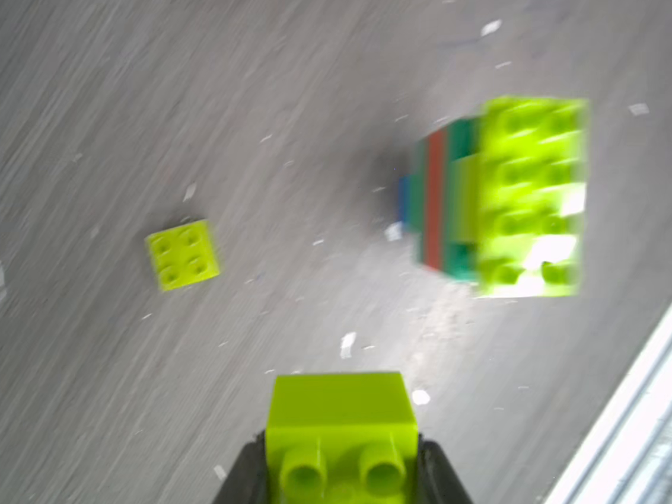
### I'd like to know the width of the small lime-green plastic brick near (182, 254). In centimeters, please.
Around 3.5 cm.

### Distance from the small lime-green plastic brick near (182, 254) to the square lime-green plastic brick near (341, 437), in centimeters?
Around 17.8 cm.

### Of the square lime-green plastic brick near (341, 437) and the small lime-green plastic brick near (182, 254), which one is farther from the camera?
The small lime-green plastic brick.

